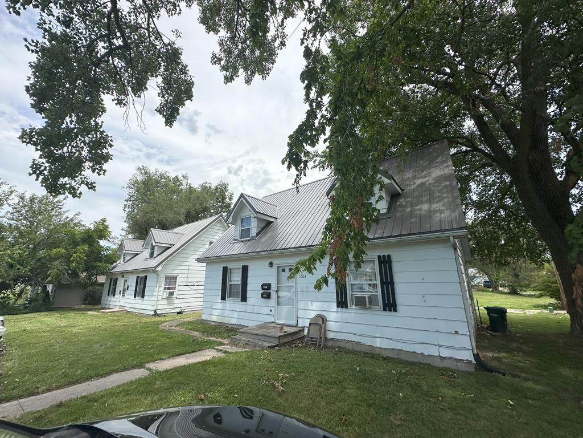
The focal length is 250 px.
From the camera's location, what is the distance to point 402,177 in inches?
348

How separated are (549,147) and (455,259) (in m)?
8.01

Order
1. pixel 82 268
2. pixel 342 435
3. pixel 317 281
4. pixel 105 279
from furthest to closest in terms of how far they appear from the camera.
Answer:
1. pixel 105 279
2. pixel 82 268
3. pixel 317 281
4. pixel 342 435

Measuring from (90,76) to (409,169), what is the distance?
983 centimetres

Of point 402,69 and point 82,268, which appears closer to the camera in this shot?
point 402,69

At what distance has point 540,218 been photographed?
770 centimetres

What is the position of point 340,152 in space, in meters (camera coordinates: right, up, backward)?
(0.83, 1.12, -4.20)

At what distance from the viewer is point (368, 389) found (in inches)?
171

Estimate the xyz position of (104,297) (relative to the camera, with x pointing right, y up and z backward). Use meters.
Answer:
(-16.54, -6.92, -21.97)

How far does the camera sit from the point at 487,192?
474 inches

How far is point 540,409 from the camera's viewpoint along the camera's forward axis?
3.91 metres

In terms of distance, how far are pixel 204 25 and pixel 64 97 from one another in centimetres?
425

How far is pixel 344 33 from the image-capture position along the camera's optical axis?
687 centimetres

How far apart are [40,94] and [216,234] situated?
14.5 m

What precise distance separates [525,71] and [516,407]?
8114 millimetres

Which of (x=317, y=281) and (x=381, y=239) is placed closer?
(x=317, y=281)

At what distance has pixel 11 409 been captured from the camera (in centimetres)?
379

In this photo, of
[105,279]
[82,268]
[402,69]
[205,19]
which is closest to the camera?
[402,69]

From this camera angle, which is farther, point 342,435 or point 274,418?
point 342,435

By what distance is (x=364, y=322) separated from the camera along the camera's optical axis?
698cm

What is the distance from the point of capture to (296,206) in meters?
11.3

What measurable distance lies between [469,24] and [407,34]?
3.90 m

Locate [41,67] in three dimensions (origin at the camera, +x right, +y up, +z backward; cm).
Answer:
(-504, 305, -502)
